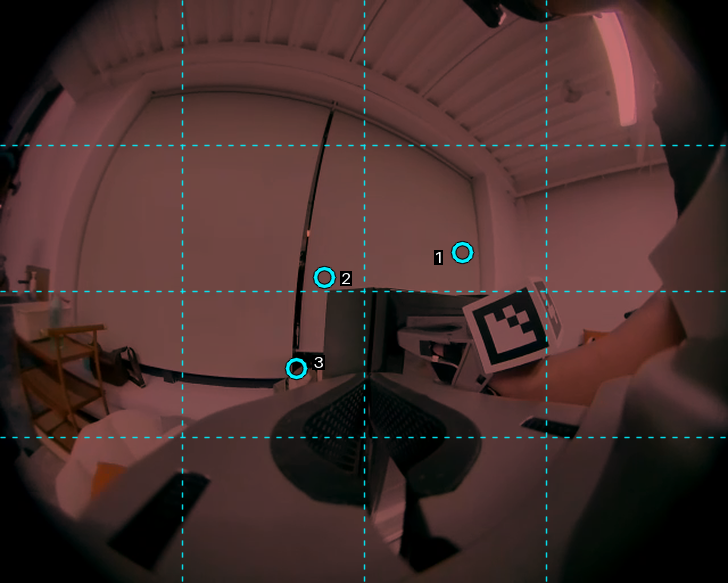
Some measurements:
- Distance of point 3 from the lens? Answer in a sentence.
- The camera sees point 3 at a depth of 3.2 ft.
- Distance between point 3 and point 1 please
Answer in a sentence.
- The distance of point 3 from point 1 is about 5.6 ft.
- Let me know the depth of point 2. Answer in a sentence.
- Seen from the camera, point 2 lies at a depth of 3.4 ft.
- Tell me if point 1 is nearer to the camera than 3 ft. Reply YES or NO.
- NO.
